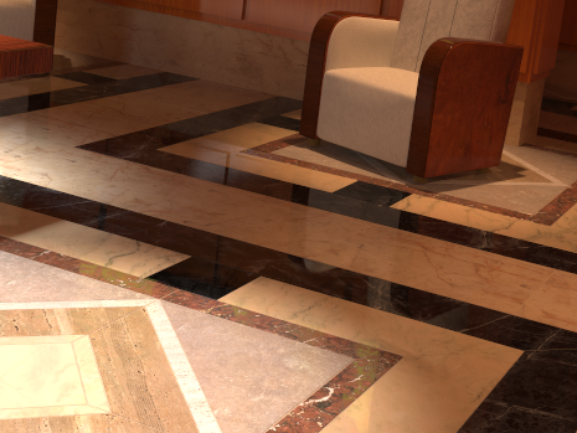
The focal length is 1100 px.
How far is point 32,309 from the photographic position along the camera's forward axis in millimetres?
2889

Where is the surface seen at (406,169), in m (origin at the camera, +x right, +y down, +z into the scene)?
(0.48, -0.19, 4.44)

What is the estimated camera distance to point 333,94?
4.69 meters

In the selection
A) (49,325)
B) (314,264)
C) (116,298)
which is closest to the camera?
(49,325)

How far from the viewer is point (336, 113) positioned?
468cm

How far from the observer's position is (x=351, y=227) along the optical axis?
12.5 feet

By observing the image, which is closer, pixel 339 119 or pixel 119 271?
pixel 119 271

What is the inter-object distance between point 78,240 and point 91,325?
633mm

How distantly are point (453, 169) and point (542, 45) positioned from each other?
3.54ft

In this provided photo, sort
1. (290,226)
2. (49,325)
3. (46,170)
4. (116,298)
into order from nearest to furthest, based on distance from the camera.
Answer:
(49,325)
(116,298)
(290,226)
(46,170)

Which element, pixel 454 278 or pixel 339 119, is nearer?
pixel 454 278

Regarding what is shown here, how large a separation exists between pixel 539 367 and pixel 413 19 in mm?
2369

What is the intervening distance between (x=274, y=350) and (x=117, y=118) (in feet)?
7.98

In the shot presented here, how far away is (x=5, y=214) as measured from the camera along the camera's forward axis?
11.7 feet

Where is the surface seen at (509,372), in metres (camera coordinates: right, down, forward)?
(0.56, 0.39, 2.80)

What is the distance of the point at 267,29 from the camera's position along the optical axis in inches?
229

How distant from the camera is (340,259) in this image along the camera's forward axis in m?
3.48

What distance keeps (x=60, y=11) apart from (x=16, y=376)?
4277 mm

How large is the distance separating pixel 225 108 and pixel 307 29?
0.65m

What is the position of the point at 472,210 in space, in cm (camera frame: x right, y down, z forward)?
(70, -2, 417)

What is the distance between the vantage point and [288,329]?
2.92 metres

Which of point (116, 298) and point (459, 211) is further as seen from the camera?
point (459, 211)

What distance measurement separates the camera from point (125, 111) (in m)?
5.14
